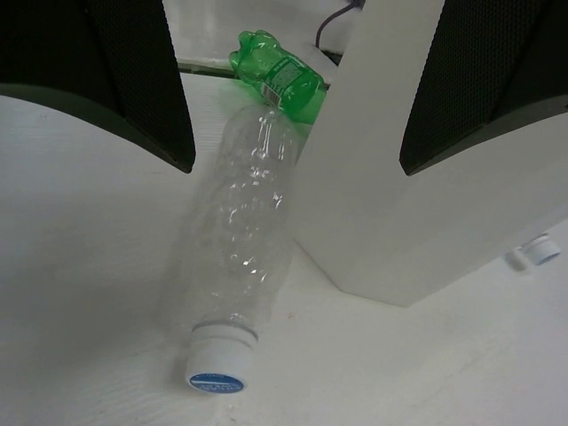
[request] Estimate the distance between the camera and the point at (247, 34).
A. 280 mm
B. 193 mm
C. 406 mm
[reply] C
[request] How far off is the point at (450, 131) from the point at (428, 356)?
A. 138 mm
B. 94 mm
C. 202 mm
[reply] C
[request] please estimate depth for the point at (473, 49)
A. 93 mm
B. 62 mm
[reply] A
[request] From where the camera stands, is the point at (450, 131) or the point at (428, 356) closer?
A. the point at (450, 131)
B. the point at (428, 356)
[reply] A
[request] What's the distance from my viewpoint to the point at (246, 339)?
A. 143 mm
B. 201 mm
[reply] B
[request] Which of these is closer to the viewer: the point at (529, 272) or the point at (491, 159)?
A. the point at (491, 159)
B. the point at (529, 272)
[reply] A
